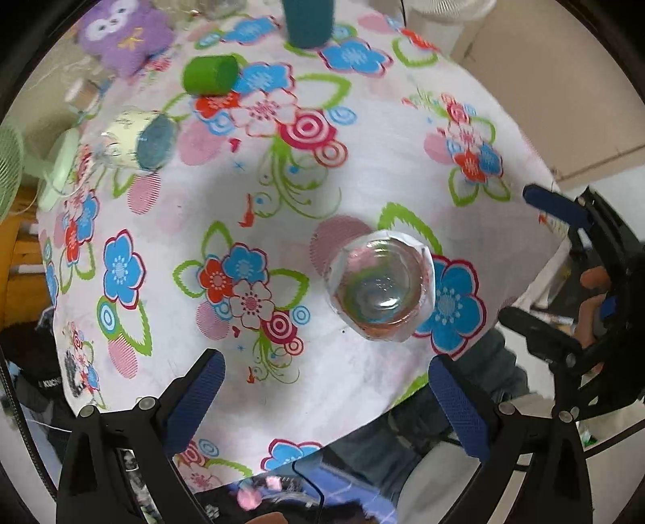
What's the distance between the surface at (294, 438) and the cup at (381, 288)? A rough figure will do. Tell me briefly.
Around 18 cm.

Report the depth value at the surface at (239, 173). A rough figure will do. Tell me briefly.
21 cm from the camera.

How long would a straight line from the surface at (283, 475) to the surface at (239, 173) be? A rough figure will do. Tell me briefly.
Straight line: 73 cm.

Is the cup at (381, 288) nearer the camera than the surface at (320, 197), or is it the reverse? Tell me briefly.
The cup at (381, 288) is closer to the camera.

The surface at (247, 370) or the surface at (283, 475): which one is nearer the camera? Tell me briefly.
The surface at (247, 370) is the nearer one.

